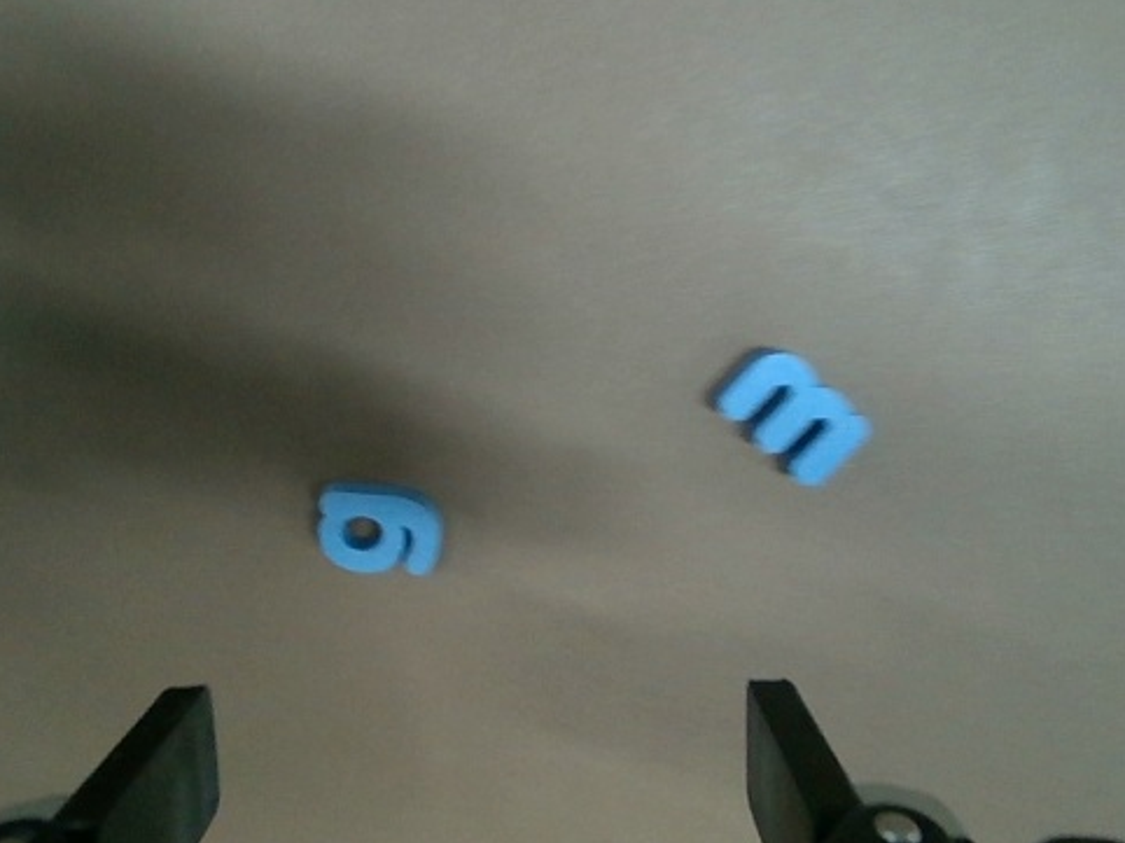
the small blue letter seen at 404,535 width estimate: 34 mm
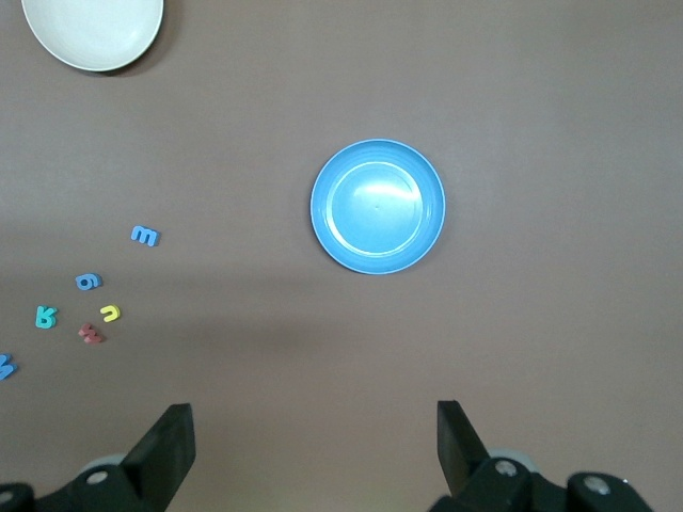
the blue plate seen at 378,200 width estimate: 195 mm
